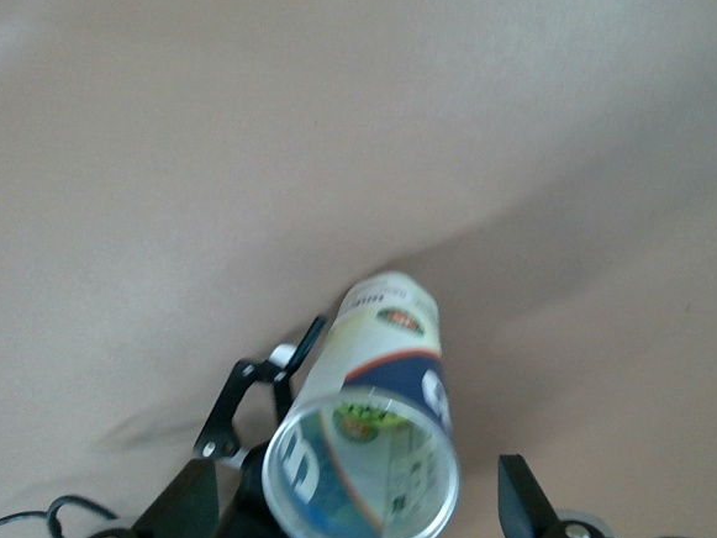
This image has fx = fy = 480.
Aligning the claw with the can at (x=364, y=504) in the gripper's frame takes 0.1cm to the left and 5.1cm down.
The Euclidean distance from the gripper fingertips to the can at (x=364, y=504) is 8.0cm.
